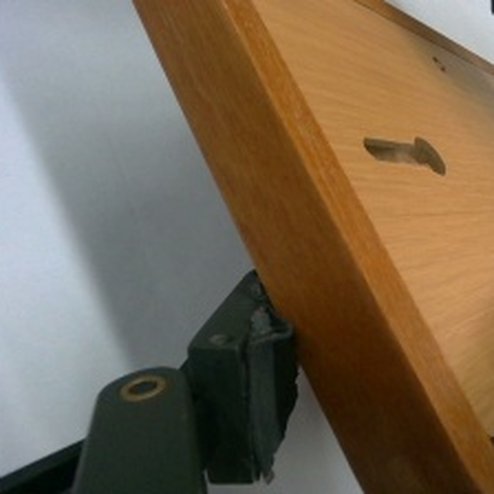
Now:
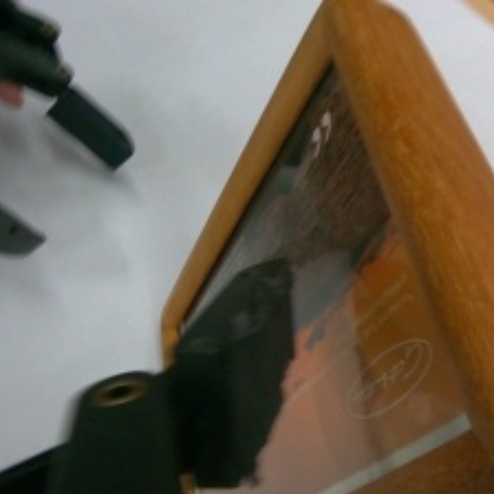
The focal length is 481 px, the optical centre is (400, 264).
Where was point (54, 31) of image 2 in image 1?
out of view
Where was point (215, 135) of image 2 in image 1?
out of view
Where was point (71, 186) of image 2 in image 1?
out of view
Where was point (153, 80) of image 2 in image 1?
out of view
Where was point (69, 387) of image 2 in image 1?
hidden
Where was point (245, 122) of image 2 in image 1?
out of view
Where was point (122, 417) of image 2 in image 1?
on the gripper
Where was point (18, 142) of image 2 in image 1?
out of view
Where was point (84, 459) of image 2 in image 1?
on the gripper
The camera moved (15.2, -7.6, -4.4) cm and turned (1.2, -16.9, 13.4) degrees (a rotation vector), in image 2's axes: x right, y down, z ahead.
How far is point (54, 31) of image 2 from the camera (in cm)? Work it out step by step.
Match in image 1: out of view, so can't triangulate
Depth by eye ≈ 23.4 cm
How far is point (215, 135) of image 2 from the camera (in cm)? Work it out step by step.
Match in image 1: out of view, so can't triangulate
Depth by eye ≈ 29.5 cm
